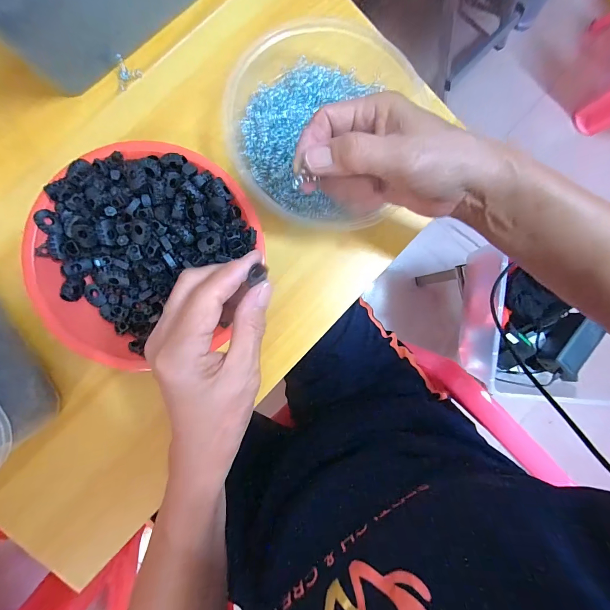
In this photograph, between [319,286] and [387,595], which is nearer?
[387,595]

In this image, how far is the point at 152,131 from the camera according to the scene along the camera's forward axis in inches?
11.96

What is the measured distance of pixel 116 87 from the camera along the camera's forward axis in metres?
0.299

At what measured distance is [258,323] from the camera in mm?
204

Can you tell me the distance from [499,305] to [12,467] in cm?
67.2

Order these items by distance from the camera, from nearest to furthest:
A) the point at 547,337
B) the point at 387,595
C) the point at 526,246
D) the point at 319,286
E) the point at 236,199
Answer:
1. the point at 387,595
2. the point at 526,246
3. the point at 236,199
4. the point at 319,286
5. the point at 547,337

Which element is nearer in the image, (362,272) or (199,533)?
(199,533)

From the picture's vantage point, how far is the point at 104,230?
264 mm

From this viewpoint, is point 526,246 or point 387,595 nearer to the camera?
point 387,595

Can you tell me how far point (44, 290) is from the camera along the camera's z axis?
268 mm

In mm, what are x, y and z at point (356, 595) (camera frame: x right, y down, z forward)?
(32, 178, 195)

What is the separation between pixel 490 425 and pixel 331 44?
46.1cm

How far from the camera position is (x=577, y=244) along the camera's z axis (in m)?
0.235

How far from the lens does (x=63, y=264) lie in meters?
0.271

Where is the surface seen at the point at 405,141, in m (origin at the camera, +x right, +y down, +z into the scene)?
(0.060, -0.097, 0.189)

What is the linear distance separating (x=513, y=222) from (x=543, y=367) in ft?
1.877

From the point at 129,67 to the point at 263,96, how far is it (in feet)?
0.427

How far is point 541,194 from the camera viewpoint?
8.49 inches

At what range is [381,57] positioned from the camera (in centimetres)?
31.9

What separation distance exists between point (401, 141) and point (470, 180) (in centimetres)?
5.5

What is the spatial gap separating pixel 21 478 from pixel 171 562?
18.7 centimetres

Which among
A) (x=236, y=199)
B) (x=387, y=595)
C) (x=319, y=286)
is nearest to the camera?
(x=387, y=595)

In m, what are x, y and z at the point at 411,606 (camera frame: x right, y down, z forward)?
(0.059, 0.168, 0.177)
